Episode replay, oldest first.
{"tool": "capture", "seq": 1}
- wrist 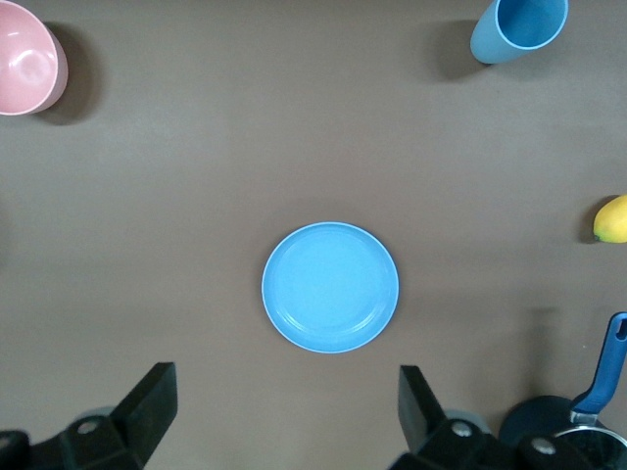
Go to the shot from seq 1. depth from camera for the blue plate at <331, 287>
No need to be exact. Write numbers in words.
fifty-seven centimetres

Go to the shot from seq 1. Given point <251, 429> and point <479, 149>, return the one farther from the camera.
point <251, 429>

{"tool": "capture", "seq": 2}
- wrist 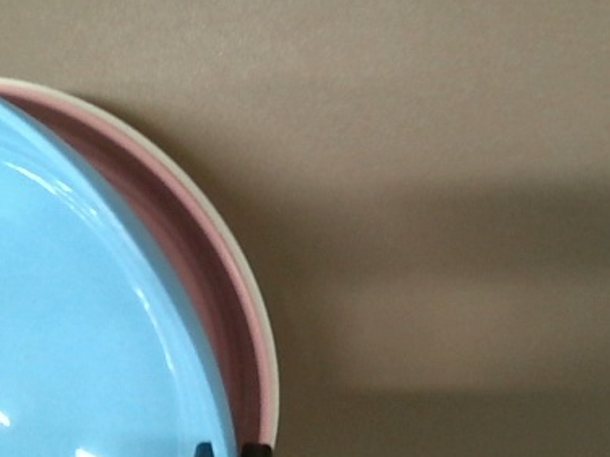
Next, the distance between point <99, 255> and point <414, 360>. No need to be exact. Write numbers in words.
eleven centimetres

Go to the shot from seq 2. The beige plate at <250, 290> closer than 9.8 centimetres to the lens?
no

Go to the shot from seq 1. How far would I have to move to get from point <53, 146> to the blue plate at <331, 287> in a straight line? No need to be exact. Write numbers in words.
forty-five centimetres

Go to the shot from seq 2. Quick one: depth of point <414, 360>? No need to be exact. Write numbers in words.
twenty-one centimetres

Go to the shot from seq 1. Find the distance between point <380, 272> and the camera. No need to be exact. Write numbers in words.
fifty-six centimetres

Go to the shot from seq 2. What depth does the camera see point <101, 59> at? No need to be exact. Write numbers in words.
twenty-one centimetres

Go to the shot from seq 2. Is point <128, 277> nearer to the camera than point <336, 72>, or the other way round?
point <128, 277>

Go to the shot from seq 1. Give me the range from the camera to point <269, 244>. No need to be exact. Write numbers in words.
fifty-six centimetres

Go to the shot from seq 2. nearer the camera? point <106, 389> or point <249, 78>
point <106, 389>

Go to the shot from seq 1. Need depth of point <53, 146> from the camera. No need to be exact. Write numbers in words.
fifty-four centimetres

